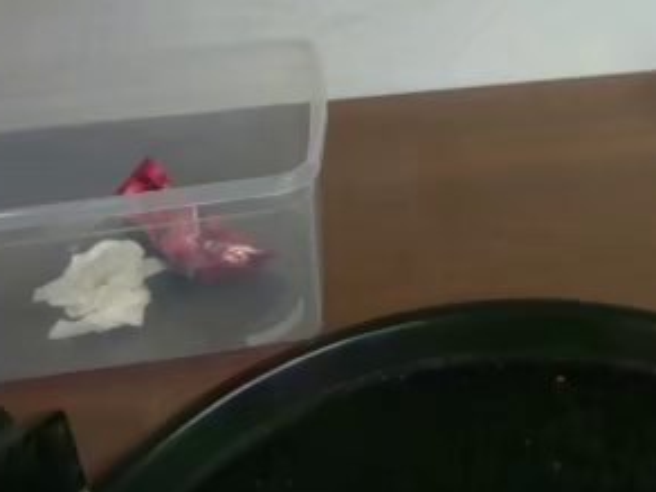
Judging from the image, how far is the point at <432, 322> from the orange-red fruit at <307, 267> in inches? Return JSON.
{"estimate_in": null}
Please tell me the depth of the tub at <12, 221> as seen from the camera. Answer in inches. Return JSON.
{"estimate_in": 12.1}
